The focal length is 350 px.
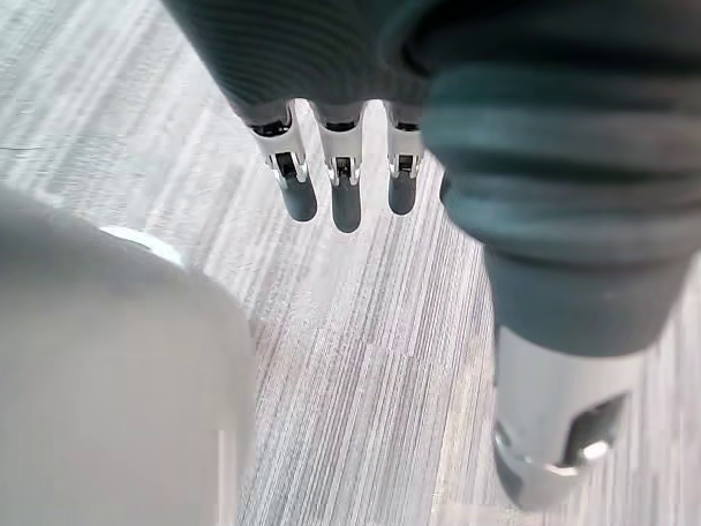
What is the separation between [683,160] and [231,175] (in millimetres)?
567

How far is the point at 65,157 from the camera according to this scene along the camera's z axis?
465mm

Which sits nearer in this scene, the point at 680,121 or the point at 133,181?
the point at 680,121

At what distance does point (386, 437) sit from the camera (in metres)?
0.57

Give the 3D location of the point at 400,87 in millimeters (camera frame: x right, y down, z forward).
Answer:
(10, -35, 71)

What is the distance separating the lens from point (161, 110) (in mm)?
525

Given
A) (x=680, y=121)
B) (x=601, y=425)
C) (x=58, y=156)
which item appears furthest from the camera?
(x=58, y=156)

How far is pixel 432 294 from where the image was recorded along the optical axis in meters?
0.66

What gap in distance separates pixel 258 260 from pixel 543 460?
506 mm

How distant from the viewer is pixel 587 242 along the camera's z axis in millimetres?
45

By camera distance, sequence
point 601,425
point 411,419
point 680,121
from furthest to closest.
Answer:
point 411,419, point 601,425, point 680,121

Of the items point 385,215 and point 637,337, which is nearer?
point 637,337

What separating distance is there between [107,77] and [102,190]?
16.6 centimetres

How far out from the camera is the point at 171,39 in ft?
1.81

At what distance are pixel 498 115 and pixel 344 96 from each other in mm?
41

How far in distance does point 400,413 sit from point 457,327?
0.20 m

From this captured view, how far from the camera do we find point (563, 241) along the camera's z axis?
46 millimetres

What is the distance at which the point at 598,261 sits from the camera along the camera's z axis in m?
0.05

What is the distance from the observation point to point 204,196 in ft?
1.72

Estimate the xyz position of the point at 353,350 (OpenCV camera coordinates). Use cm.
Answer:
(0.6, 14.5, 57.5)

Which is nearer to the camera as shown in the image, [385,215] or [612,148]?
[612,148]

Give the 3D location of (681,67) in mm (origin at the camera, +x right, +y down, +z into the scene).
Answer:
(38, -22, 39)

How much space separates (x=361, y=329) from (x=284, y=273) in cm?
16.0
